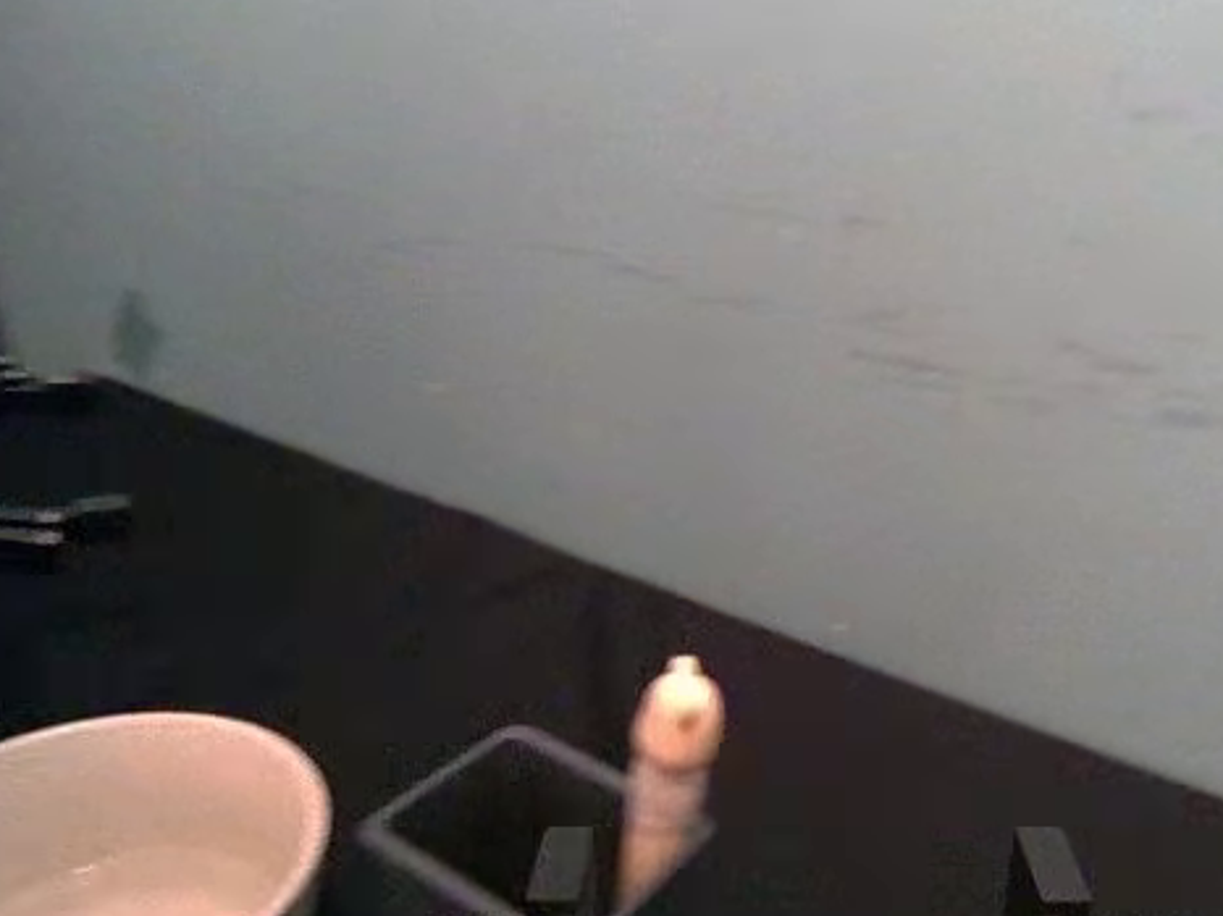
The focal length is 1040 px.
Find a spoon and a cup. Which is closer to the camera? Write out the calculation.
Spoon: at (675, 770), depth ≈ 21.6 cm
Cup: at (106, 896), depth ≈ 33.4 cm
Depths: 21.6 < 33.4
Closer: spoon
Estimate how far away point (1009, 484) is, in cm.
46.9
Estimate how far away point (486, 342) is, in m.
0.610
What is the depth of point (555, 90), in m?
0.524
